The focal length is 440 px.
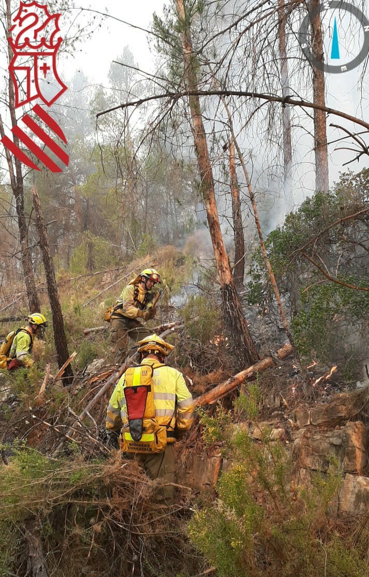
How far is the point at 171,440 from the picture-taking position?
170 inches

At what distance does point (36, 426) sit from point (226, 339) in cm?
320

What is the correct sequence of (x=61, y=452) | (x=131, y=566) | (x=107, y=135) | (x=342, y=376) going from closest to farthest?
(x=131, y=566)
(x=61, y=452)
(x=342, y=376)
(x=107, y=135)

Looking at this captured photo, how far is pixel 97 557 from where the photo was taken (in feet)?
13.2

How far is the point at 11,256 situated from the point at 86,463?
5.17 meters

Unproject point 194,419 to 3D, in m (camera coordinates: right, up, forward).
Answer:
(0.13, -1.67, 5.64)

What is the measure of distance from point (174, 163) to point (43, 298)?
10523 millimetres

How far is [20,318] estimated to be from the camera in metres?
10.8

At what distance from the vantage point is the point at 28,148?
10.1 m

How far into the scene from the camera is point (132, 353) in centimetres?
694

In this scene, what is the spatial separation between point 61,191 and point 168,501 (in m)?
18.3

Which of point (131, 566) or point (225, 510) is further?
point (131, 566)

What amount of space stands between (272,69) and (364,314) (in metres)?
3.33

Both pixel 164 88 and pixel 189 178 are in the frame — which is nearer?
pixel 164 88

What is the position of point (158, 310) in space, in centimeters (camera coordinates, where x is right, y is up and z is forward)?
(-54, -46, 917)

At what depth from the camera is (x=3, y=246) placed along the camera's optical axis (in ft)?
50.8

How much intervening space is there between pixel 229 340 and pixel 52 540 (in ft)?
13.3

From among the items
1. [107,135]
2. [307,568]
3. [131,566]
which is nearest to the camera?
[307,568]

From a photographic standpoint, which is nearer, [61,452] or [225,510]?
[225,510]

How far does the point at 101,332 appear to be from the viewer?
9008 millimetres

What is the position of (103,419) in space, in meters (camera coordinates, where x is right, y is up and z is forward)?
(-1.07, -1.73, 5.86)

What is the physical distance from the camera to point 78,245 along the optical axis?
18203 millimetres

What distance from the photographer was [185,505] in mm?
4215
